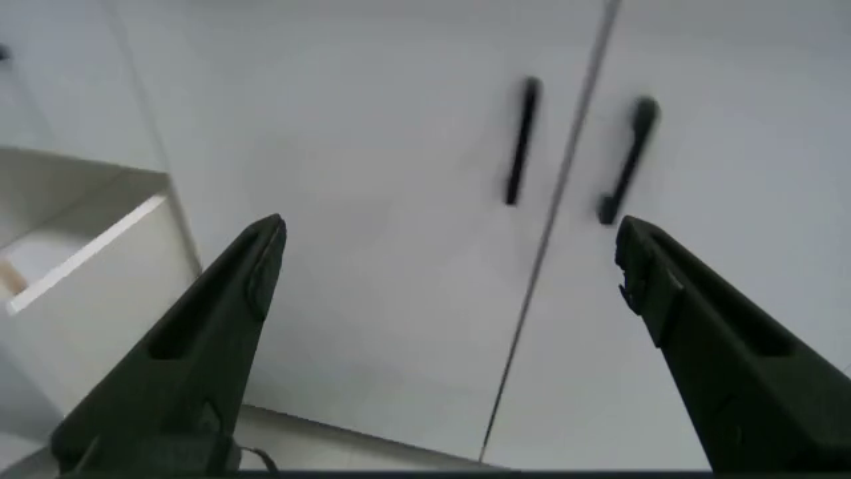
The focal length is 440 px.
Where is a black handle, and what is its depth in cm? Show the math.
Position in the image: (523, 140)
Opposite edges: (512, 203), (533, 77)
Size in pixels = √((533 − 512)² + (203 − 77)²) = 128 px
Physical size ≈ 10.9 cm
Distance from the camera = focal length × physical size / size in pixels = 440 × 10.9 / 128 = 37.5 cm
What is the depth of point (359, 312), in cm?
54.6
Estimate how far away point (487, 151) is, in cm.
38.4
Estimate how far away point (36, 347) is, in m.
0.373
